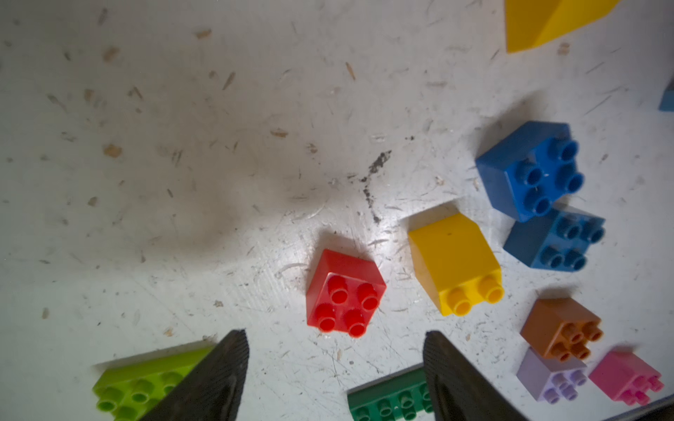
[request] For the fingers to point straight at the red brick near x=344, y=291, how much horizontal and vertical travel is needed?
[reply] right: 0.4 cm, up: 0.9 cm
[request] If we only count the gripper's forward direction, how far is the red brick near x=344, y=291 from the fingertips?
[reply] approximately 1.8 cm
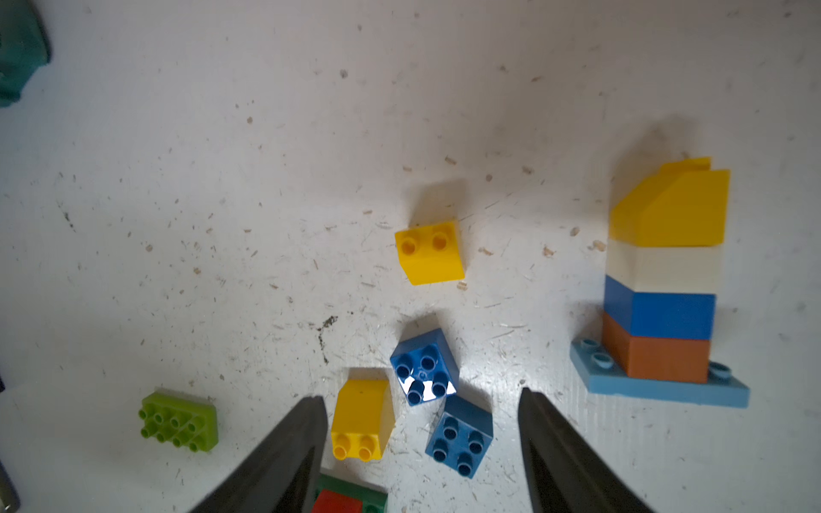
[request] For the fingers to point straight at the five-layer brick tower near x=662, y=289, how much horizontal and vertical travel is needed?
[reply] right: 10.8 cm, up: 1.7 cm
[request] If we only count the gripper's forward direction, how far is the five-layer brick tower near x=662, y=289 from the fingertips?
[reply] approximately 4.5 cm
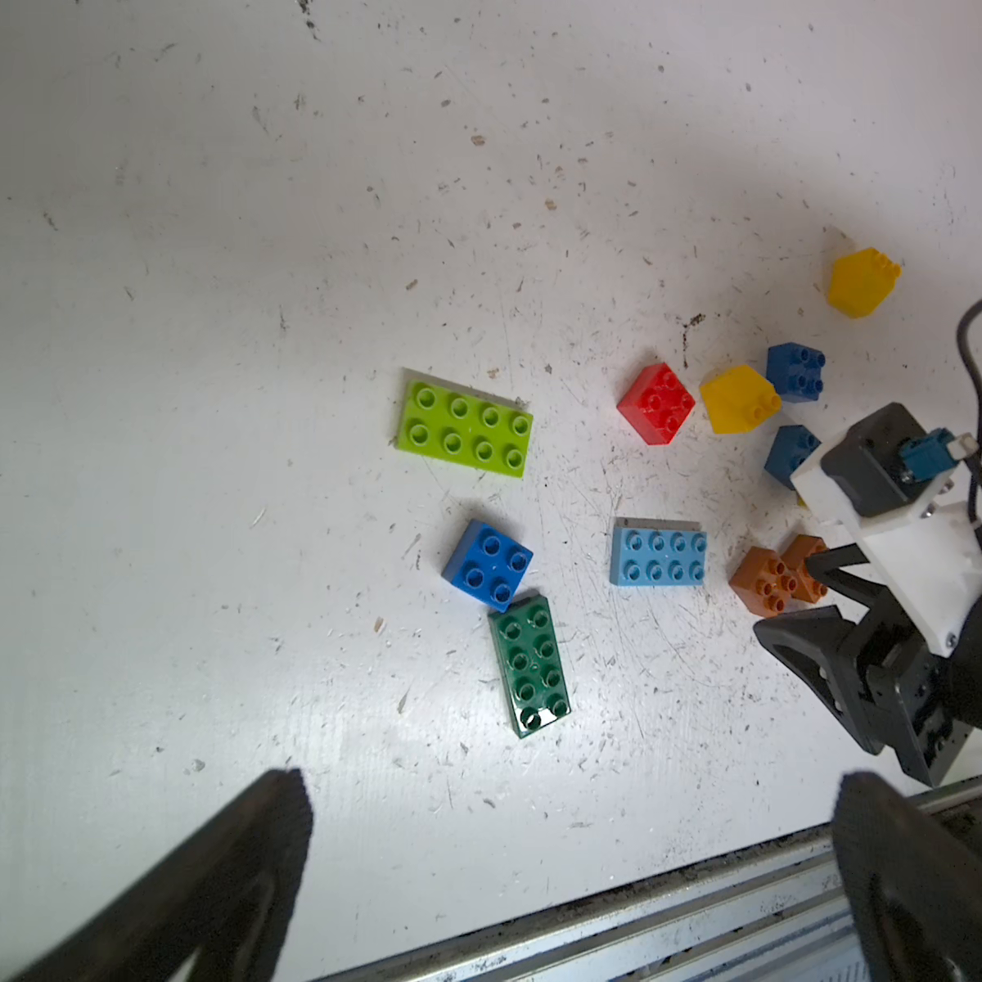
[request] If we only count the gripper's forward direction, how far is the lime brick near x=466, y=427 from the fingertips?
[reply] approximately 18.7 cm
